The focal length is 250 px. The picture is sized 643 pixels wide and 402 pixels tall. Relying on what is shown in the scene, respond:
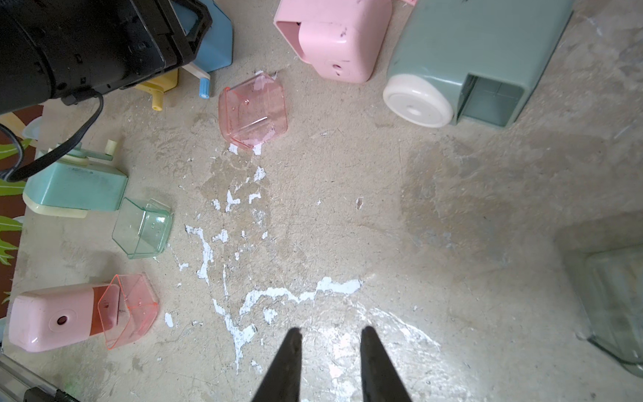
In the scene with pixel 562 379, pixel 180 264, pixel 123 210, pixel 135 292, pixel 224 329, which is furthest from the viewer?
pixel 123 210

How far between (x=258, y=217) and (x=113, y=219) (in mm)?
260

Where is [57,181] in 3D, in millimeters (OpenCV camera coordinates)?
(-305, -21, 295)

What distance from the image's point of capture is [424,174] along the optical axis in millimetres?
188

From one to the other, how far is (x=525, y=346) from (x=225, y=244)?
0.259 metres

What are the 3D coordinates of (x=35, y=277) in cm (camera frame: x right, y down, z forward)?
(-50.0, 12.5, 44.6)

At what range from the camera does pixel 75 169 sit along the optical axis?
0.304 m

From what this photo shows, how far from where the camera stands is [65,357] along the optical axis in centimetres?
37.5

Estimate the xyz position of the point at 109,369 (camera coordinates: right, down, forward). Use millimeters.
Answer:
(-274, 203, 327)

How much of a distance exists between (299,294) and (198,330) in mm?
132

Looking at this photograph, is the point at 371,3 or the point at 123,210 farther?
the point at 123,210

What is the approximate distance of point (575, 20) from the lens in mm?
159

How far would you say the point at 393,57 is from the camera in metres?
0.159

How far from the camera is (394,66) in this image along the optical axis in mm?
156

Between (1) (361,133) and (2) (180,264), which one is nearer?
(1) (361,133)

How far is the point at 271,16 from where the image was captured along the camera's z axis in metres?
0.277

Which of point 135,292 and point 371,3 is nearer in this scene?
point 371,3

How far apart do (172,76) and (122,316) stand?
0.297m

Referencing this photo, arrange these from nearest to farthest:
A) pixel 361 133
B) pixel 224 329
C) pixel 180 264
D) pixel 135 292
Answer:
pixel 361 133, pixel 224 329, pixel 180 264, pixel 135 292

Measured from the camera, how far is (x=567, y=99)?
156 millimetres

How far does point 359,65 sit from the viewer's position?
189mm

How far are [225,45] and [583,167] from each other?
0.335 metres

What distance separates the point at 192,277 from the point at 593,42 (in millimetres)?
384
